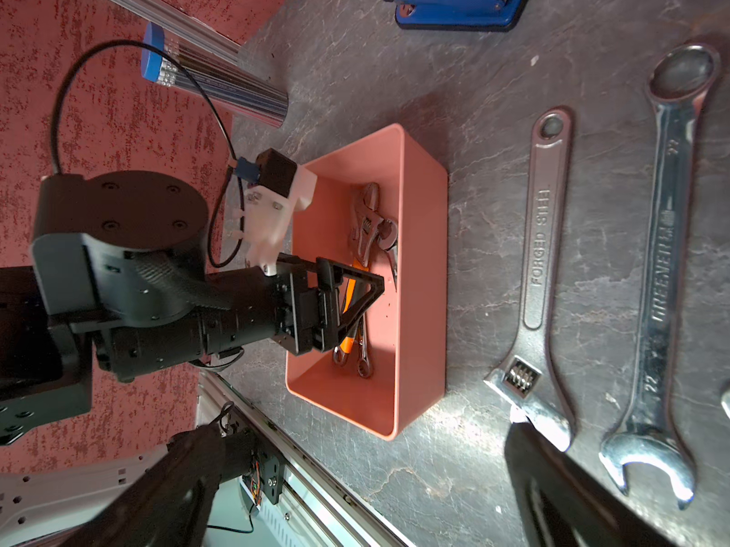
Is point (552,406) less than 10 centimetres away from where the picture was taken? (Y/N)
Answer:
N
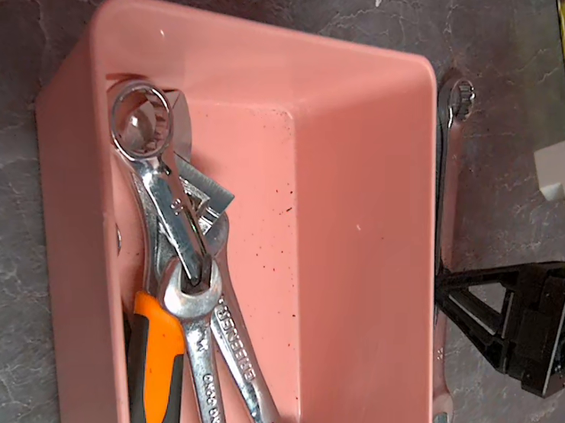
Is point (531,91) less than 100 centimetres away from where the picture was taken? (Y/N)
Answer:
Y
